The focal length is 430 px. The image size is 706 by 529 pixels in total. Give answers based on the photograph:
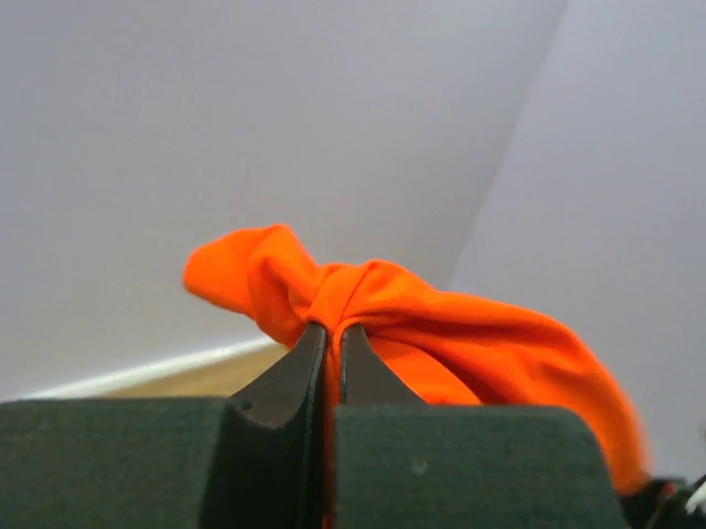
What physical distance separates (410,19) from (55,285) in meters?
0.589

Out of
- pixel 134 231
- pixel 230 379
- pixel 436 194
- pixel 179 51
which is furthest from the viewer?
pixel 436 194

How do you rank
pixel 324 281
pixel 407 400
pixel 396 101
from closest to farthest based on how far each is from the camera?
pixel 407 400 < pixel 324 281 < pixel 396 101

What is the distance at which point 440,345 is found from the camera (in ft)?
0.482

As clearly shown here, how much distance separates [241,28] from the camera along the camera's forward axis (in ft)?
1.592

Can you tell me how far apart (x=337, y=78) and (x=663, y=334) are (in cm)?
65.3

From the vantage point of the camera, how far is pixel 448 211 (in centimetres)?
89.6

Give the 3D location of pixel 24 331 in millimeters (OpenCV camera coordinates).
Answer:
(-429, 80, 553)

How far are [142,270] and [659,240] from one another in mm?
788

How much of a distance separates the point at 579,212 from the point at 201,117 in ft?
2.149

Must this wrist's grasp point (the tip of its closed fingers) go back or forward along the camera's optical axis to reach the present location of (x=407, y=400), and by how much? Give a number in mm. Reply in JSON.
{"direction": "back", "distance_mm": 116}

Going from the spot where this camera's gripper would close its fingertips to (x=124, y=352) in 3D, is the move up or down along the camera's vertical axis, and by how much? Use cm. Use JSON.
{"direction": "down", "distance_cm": 10.7}

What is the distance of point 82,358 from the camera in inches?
24.50

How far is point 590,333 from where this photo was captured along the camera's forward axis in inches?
31.33

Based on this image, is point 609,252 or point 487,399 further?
point 609,252

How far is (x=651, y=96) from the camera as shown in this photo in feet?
2.184

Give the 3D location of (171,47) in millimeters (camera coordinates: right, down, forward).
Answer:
(-199, -239, 461)

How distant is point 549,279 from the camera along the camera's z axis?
33.45 inches

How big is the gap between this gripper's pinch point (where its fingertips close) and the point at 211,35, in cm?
45.5

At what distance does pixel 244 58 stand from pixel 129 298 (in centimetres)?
36.0

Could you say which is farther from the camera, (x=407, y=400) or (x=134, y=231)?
(x=134, y=231)

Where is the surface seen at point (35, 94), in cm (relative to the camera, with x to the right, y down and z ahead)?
(-31.6, -17.3, 42.2)

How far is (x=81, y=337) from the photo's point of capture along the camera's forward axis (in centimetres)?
60.1

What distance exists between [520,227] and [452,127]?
0.266 metres

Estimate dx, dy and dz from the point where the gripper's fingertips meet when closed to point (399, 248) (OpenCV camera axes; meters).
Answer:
(0.096, -0.062, 0.730)

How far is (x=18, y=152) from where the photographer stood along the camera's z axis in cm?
44.1
